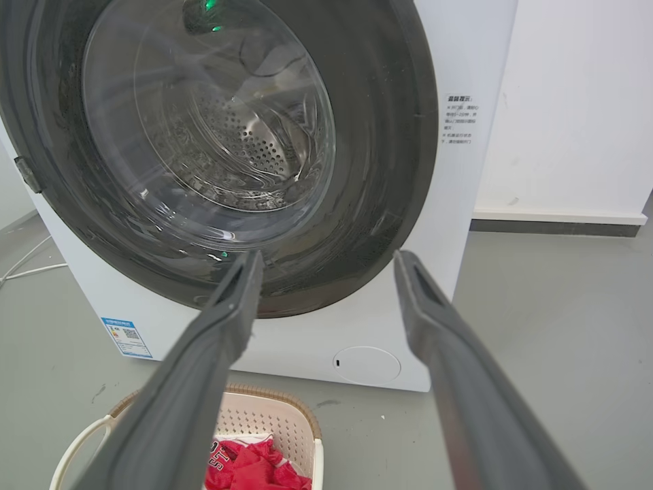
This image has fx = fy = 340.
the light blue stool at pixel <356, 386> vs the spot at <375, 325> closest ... light blue stool not found
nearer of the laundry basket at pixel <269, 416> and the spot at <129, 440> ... the spot at <129, 440>
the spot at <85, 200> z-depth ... 0.44m
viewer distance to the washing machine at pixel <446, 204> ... 0.39m
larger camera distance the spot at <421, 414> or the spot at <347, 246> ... the spot at <421, 414>
